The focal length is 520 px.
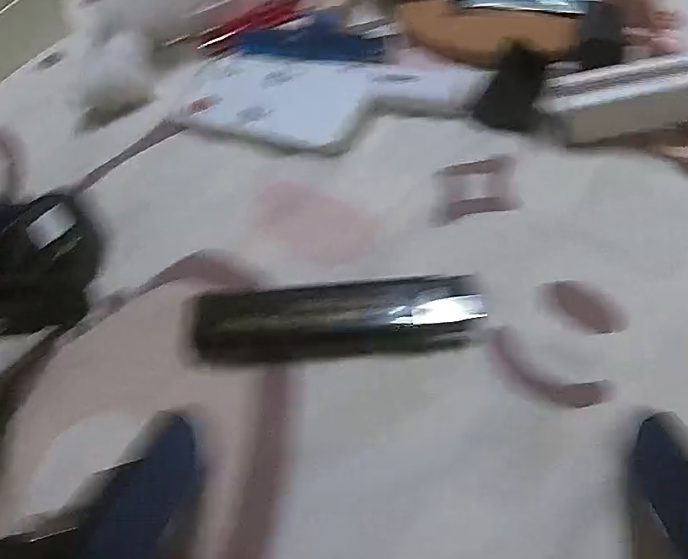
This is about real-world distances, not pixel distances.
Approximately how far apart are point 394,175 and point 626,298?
86 millimetres

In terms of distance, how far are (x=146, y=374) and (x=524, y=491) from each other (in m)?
0.107

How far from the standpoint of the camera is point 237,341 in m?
0.137

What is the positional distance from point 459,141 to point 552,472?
0.387ft

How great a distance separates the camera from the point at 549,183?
0.529ft

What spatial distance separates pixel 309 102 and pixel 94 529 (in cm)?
16.3

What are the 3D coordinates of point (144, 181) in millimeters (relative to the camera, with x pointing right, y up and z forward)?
(-80, 38, 195)

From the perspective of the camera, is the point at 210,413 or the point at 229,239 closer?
the point at 210,413

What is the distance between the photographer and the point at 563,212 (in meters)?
0.153

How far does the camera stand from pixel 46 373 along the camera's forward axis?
0.148m

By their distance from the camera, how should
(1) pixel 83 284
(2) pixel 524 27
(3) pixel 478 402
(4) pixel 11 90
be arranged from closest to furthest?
1. (3) pixel 478 402
2. (1) pixel 83 284
3. (2) pixel 524 27
4. (4) pixel 11 90

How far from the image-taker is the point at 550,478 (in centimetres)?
10.9

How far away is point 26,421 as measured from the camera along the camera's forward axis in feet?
0.456

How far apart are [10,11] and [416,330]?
1.087 ft

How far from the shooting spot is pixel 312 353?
139 millimetres

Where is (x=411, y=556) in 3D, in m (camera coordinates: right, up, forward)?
(0.013, -0.063, 0.105)

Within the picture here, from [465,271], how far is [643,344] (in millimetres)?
55

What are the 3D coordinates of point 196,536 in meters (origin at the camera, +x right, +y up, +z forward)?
(-0.039, -0.063, 0.115)

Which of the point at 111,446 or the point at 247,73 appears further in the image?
the point at 247,73

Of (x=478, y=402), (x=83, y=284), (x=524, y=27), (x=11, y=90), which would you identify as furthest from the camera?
(x=11, y=90)

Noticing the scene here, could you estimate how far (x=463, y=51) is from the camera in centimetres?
20.4

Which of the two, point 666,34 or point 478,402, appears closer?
point 478,402

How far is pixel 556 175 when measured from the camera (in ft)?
0.533
